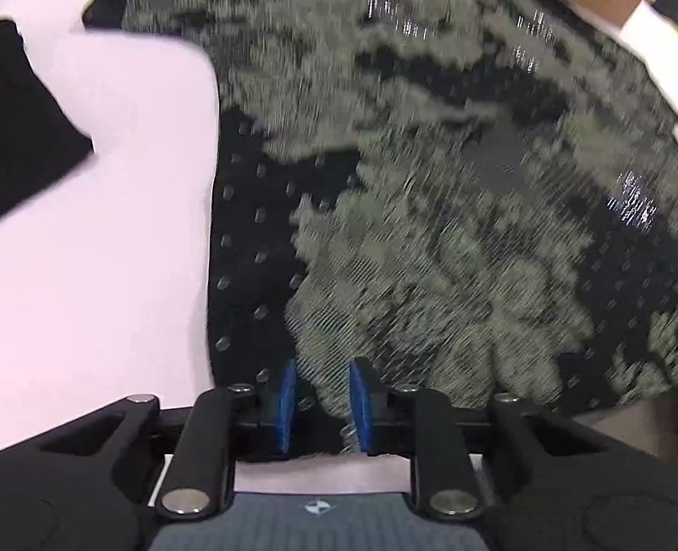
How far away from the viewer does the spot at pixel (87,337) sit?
171 millimeters

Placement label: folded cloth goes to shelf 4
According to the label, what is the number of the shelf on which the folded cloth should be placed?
The folded cloth should be placed on shelf 4.

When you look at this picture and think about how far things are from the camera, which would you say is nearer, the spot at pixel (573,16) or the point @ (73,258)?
the point @ (73,258)

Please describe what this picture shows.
A gripper with blue-tipped fingers is positioned over a dark fabric with a greenish-grey floral pattern, which lies on a pale pink surface.

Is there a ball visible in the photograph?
No, there is not.

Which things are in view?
A gripper, patterned fabric, a pale pink surface and a black item.

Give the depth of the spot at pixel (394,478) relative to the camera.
175 millimeters

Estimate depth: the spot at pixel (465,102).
313 millimeters

